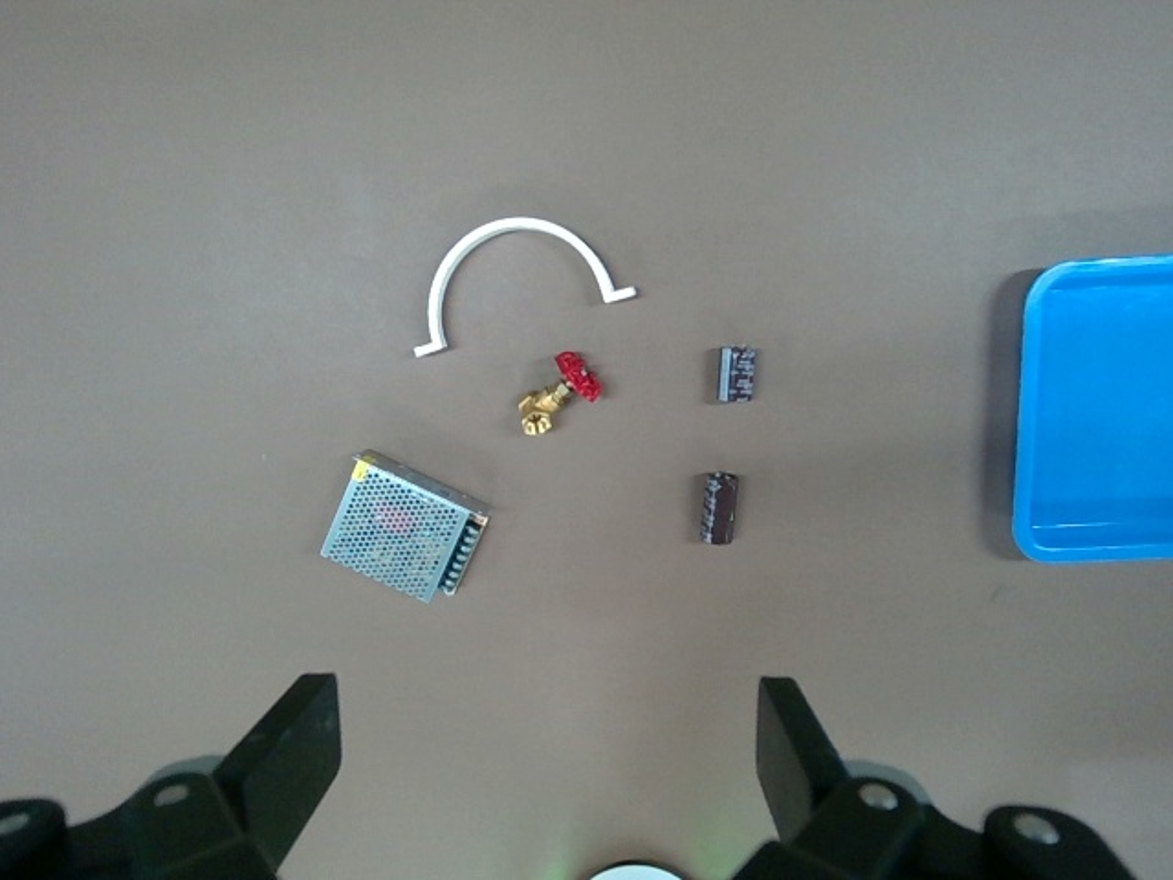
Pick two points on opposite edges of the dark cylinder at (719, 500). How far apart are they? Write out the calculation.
Actual span ≈ 6.6 cm
Edges: (716, 544), (722, 471)
Span in pixels = √((722 - 716)² + (544 - 471)²) = 73 px
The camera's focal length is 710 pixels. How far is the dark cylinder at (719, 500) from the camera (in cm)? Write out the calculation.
Distance from the camera = focal length × actual span / span in pixels = 710 × 6.6 / 73 = 64.2 cm
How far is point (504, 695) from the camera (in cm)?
70.7
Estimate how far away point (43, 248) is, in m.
0.64
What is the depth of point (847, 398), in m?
0.64
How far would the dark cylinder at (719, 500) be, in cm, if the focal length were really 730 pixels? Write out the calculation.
Distance from the camera = focal length × actual span / span in pixels = 730 × 6.6 / 73 = 66.0 cm
